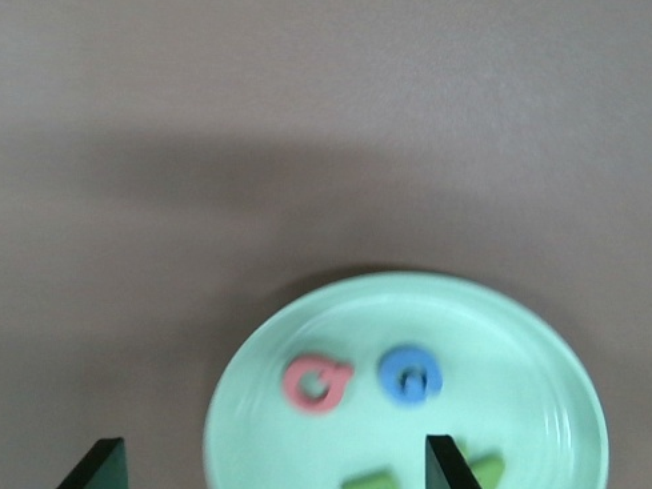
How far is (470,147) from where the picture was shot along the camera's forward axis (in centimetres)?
24.7

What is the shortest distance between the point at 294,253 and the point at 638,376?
185 mm

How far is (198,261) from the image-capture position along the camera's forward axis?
0.27 meters

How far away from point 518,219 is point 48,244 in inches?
9.61

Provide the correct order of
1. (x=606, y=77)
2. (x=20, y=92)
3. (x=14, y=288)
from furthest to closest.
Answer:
(x=14, y=288) > (x=20, y=92) > (x=606, y=77)

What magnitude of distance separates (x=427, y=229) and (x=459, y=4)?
10.3 centimetres

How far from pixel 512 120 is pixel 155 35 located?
0.17 m

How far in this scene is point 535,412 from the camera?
26.5 centimetres

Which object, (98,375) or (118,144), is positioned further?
(98,375)

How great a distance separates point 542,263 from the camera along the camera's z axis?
0.836 ft

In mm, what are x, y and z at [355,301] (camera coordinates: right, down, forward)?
(15, 29, 261)

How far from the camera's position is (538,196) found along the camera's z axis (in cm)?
24.9

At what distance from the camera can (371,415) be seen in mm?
275

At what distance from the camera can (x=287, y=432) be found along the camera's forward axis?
28.0cm

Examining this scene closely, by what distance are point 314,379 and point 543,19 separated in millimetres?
203

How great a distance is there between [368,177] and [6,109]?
18.9 centimetres

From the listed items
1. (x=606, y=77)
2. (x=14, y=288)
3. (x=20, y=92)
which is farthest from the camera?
(x=14, y=288)

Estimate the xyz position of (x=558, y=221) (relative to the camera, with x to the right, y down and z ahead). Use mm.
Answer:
(111, -11, 250)

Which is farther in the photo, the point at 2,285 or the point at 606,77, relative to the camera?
the point at 2,285

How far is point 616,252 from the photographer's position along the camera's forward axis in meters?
0.25

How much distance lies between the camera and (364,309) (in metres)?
0.26

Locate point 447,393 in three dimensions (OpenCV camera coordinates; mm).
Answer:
(63, 78, 270)
